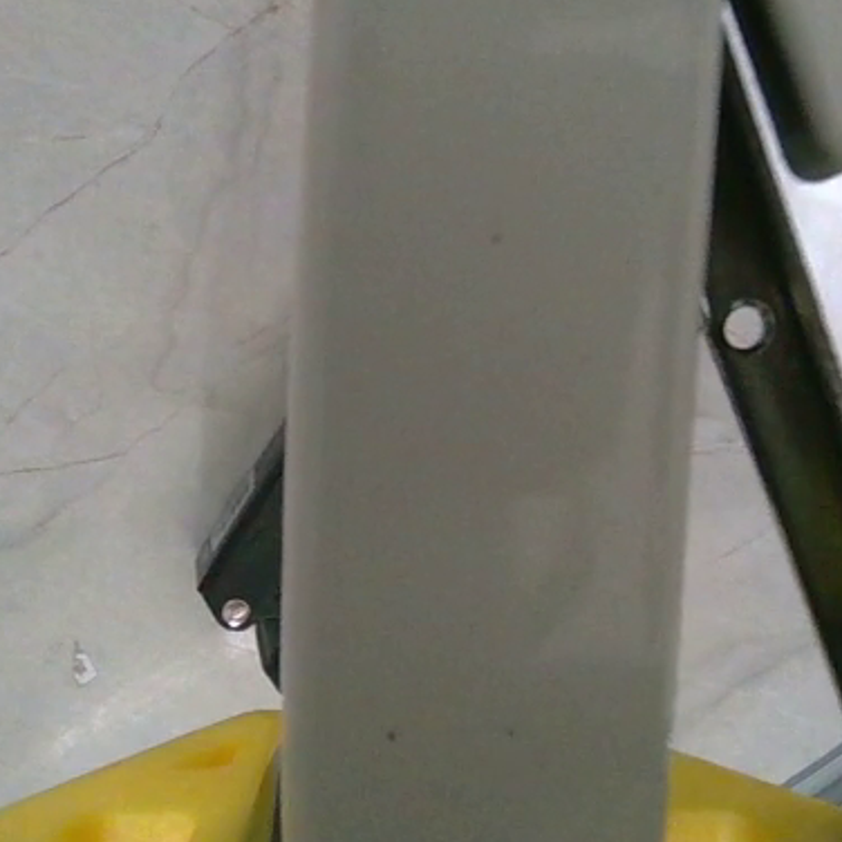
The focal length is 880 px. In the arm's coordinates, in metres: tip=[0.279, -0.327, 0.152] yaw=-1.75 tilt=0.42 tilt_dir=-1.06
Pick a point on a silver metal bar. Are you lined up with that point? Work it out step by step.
Silver metal bar: at (518, 43)
Where the gripper would land: (245, 499)
Offset right in the image ≈ -0.005 m, after correcting for the viewing angle (in raw pixels, the point is right of the landing spot)
Offset up in the image ≈ 0.064 m
Image right, in the arm's axes = (cos(yaw), sin(yaw)) = (cos(-1.75), sin(-1.75)) = (-0.178, -0.984)
Image up, in the arm's axes = (-sin(yaw), cos(yaw)) = (0.984, -0.178)
Move = offset right × image right + offset up × image up = -0.005 × (-0.178, -0.984) + 0.064 × (0.984, -0.178) = (0.064, -0.006) m
Target = tip + move = (0.279, -0.327) + (0.064, -0.006) = (0.343, -0.333) m
Distance to move = √(0.064² + (-0.006)²) = 0.064 m
Lined up (within 0.02 m)? 0.064 ≥ 0.02, so no
